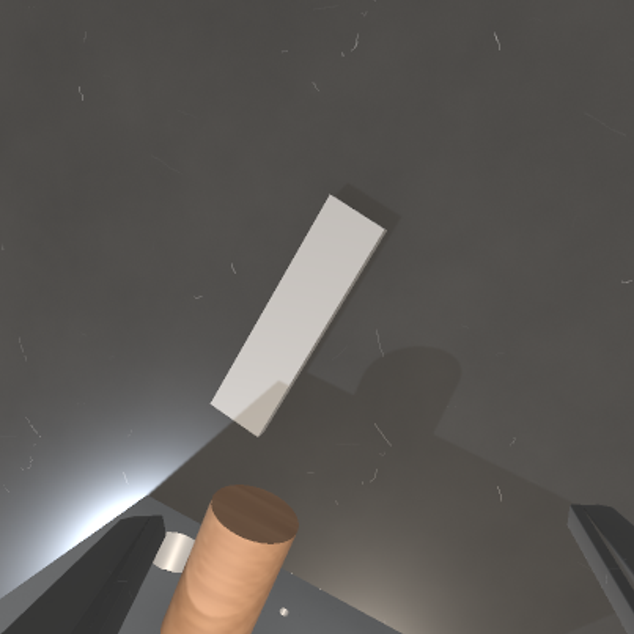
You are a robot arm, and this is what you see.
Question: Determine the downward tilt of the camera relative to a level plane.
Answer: About 73 degrees

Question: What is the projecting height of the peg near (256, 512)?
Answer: About 60 mm

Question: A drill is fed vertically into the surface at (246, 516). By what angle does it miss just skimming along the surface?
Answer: About 0 degrees

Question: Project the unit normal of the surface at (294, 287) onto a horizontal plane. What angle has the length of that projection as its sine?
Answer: About 0 degrees

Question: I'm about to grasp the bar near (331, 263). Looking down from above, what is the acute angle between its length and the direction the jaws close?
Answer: About 56 degrees

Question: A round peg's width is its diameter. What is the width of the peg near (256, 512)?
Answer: About 35 mm

